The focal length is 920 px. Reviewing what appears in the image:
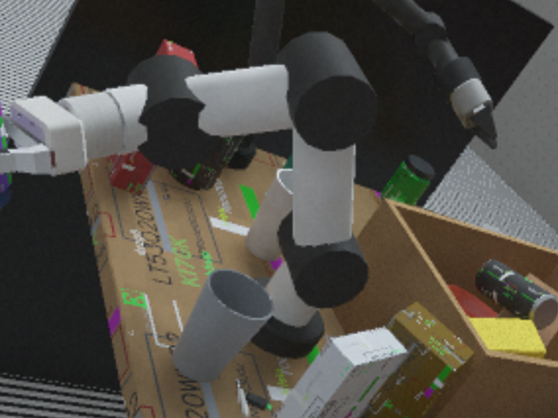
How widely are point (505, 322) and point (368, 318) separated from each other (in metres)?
0.184

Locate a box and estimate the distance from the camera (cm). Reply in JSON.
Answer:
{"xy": [325, 403], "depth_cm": 89.0}

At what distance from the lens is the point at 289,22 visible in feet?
5.296

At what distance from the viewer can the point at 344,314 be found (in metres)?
1.269

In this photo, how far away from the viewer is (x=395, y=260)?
3.960 ft

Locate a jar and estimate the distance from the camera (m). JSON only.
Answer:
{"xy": [409, 181], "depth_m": 1.656}

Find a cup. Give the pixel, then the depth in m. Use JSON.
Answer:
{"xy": [219, 324], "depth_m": 0.980}

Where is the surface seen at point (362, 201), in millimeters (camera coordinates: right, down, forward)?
(151, -14, 1655)

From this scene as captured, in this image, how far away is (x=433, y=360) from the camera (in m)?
0.986

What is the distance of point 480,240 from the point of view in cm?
136.1

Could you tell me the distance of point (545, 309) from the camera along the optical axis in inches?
47.53

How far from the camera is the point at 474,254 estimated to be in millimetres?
1377

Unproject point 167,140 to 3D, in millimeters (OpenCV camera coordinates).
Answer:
(-115, -73, 1024)

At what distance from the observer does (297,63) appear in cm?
97.3
